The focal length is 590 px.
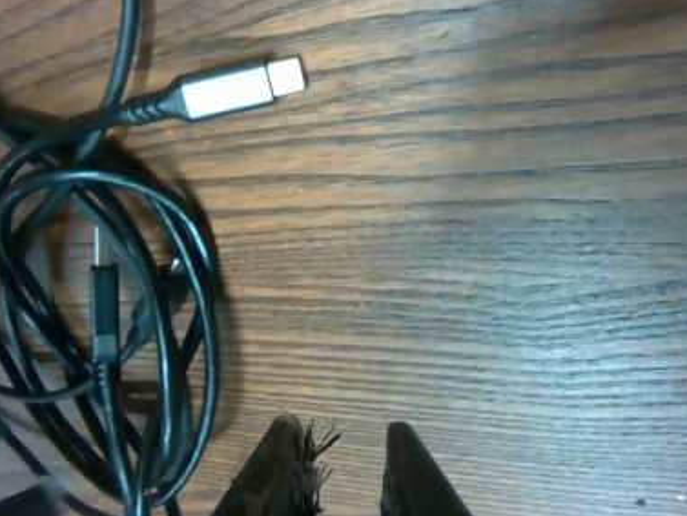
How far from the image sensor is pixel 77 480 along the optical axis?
10.89 inches

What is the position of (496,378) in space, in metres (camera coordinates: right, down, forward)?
(0.042, 0.032, 0.161)

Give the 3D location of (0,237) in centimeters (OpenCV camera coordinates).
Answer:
(-11.0, -0.7, 19.1)

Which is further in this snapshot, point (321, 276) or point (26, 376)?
point (26, 376)

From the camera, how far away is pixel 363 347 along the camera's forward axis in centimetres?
17.3

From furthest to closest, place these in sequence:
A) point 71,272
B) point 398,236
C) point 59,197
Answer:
point 71,272, point 59,197, point 398,236

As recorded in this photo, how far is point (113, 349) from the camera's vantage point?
0.192m

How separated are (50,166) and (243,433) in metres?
0.111

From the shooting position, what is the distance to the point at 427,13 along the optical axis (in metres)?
0.119

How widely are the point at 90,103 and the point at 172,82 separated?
1.18 inches

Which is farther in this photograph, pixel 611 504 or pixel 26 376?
pixel 26 376

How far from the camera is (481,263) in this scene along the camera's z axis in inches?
5.68

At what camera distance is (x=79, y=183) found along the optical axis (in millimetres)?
168

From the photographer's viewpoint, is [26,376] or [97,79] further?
[26,376]

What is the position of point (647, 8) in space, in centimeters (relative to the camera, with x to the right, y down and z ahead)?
(5.6, -4.6, 10.4)

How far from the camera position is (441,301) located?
15.5cm

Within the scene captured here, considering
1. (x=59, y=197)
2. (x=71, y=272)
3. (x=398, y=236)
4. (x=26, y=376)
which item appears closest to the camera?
(x=398, y=236)

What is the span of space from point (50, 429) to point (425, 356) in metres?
0.162

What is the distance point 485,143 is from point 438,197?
0.059 feet

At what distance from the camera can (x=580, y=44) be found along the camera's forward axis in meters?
0.112

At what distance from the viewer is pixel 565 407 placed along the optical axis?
0.516 ft

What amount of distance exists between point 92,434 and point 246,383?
0.272ft

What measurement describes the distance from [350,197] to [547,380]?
0.070 metres
